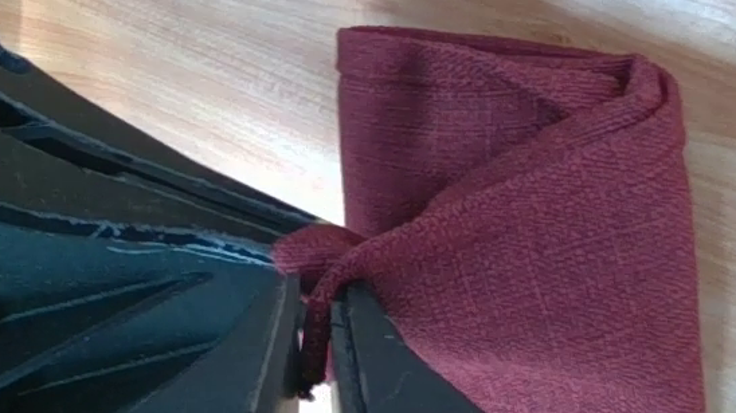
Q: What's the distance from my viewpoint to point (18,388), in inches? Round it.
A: 6 inches
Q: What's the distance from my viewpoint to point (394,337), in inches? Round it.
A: 4 inches
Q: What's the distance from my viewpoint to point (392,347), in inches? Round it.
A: 4 inches
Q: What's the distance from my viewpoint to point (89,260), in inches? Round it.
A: 6 inches
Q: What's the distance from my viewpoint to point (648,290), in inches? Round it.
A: 6 inches
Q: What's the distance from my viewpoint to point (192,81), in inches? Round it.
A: 9 inches
